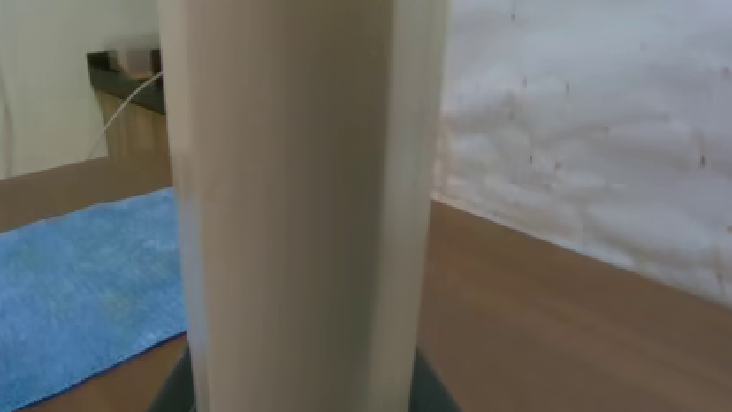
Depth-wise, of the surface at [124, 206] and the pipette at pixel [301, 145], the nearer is the pipette at pixel [301, 145].
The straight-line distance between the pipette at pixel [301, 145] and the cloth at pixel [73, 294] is 50.3 centimeters.
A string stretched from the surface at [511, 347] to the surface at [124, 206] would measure 46.7 centimeters.
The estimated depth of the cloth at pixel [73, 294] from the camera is 48.7 centimeters.
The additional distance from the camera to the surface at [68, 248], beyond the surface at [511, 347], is 12.4 centimeters.
